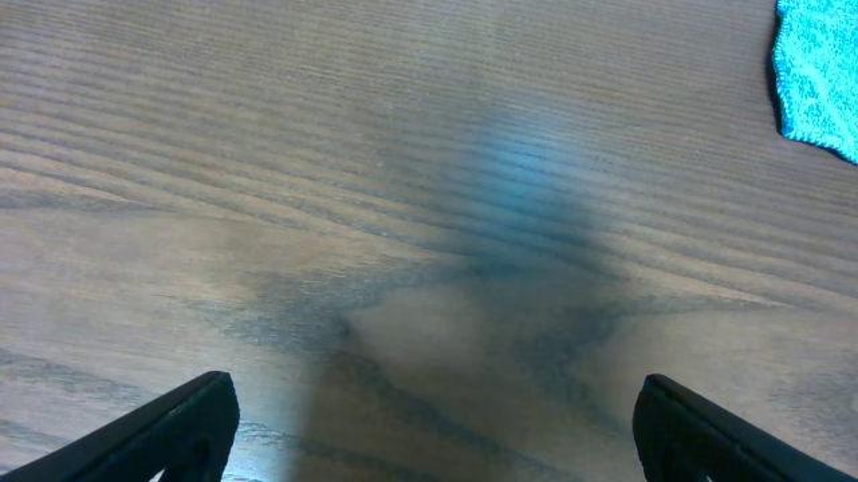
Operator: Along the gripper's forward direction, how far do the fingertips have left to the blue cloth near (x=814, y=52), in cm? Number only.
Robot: 17.8
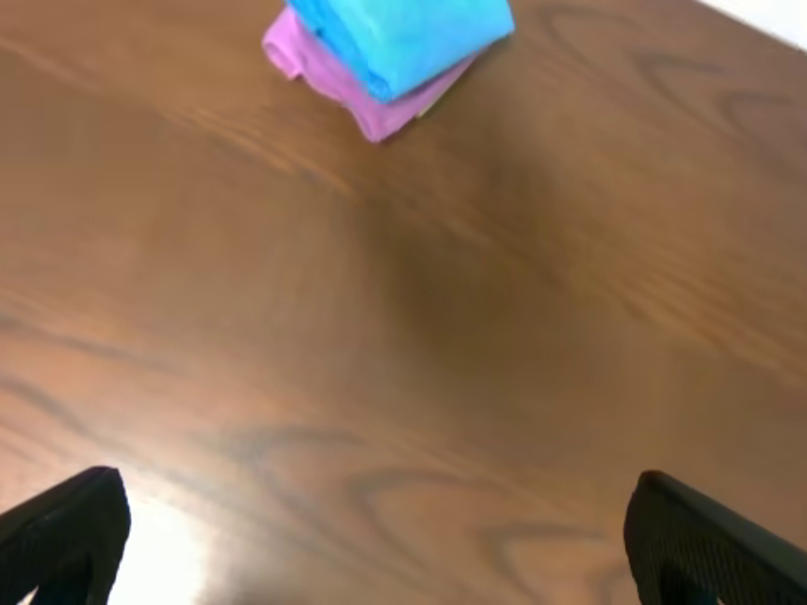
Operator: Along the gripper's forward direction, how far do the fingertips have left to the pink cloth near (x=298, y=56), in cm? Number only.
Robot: 39.6
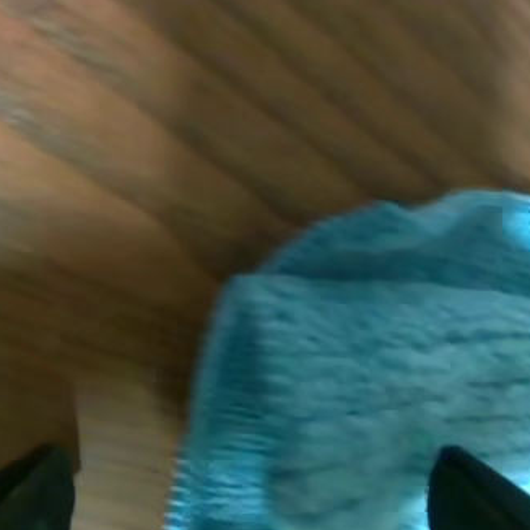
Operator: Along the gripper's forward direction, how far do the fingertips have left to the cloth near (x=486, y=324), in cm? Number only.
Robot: 3.9
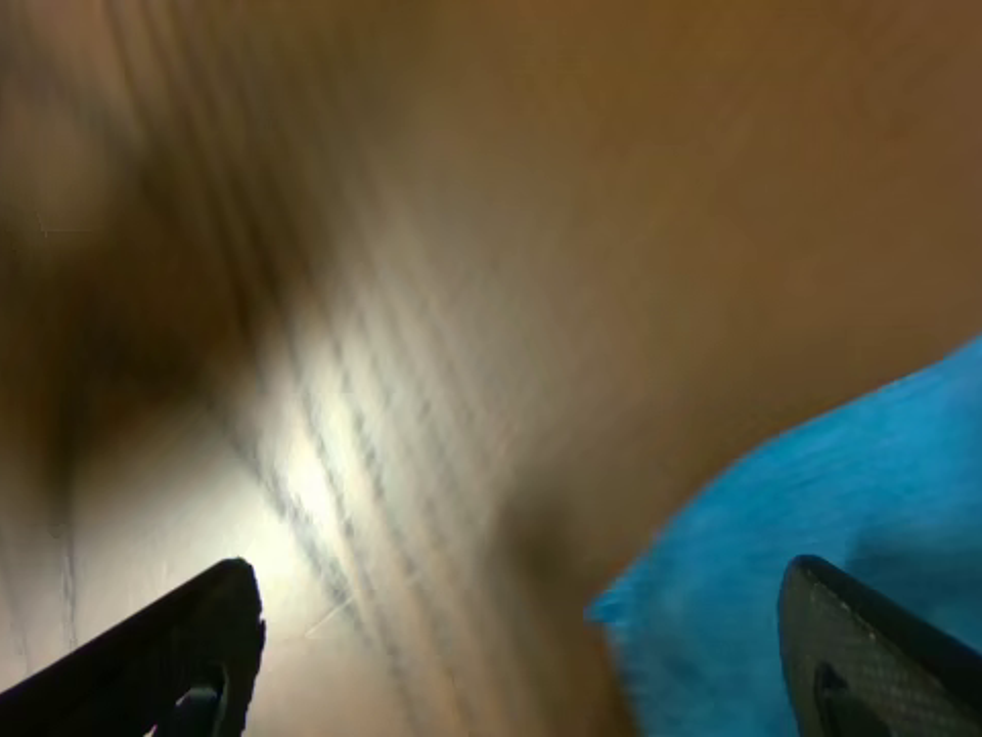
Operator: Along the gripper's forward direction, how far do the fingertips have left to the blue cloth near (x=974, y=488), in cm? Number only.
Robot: 3.5
